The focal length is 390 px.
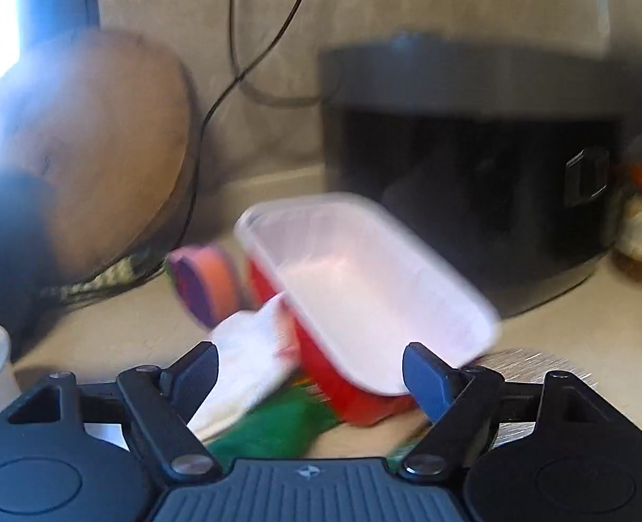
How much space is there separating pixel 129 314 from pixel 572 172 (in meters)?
0.416

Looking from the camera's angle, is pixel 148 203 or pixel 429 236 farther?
pixel 148 203

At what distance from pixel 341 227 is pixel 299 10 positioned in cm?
37.7

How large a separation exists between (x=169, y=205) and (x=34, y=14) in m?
0.453

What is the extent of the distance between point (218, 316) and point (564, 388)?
0.264 m

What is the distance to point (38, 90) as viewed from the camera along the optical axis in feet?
1.200

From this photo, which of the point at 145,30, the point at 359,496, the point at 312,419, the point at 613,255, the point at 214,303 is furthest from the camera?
the point at 145,30

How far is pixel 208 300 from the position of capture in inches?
11.73

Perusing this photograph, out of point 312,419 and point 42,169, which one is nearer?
point 312,419

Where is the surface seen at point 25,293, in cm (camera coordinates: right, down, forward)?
(-29.7, 3.4, 31.6)

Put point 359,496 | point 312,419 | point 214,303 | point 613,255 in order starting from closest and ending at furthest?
point 359,496, point 312,419, point 214,303, point 613,255

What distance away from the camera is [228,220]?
1.842ft

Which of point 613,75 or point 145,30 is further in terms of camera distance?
point 145,30

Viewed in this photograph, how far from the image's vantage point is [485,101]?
0.780ft

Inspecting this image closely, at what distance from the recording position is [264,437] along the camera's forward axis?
0.187 metres

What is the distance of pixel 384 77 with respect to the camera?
0.283 meters

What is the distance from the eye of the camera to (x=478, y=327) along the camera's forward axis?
8.73 inches

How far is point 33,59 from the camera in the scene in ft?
1.181

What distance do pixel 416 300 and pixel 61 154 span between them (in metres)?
0.411

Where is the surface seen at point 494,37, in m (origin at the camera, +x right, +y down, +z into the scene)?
(0.270, -0.343, 0.498)

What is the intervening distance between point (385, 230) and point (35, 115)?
43.5 centimetres

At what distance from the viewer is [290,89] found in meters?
0.533

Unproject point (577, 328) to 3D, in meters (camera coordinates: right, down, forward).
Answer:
(0.213, 0.057, 0.275)
